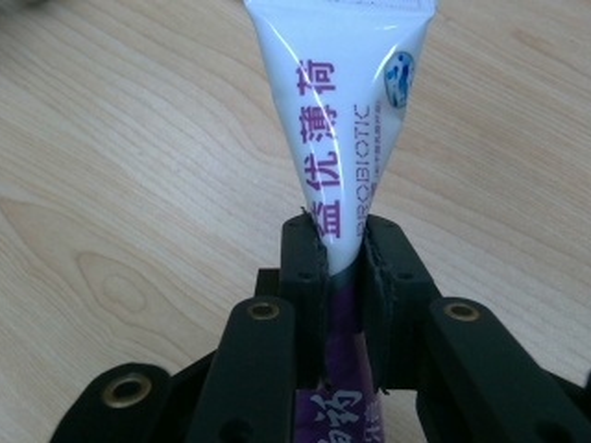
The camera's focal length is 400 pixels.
How far is point 78,189 from me, looking through this camera?
A) 1.8 in
B) 8.2 in
C) 3.8 in

B

how far away is point 462,122 from point 152,298
A) 6.8 in
B) 28.8 in
C) 14.0 in
D) 3.3 in

A

Say whether point 108,399 is located less than 3 in from the camera that shot this.
A) No
B) Yes

B

Looking at this photo, what's the depth of point 152,298?
A) 7.4 in
B) 13.0 in

A

Is point 462,122 nearer than 4.9 in to the camera or not?
A) Yes
B) No

B

How far is point 192,192 from where the picture was taken?
A) 7.9 in
B) 4.0 in

A

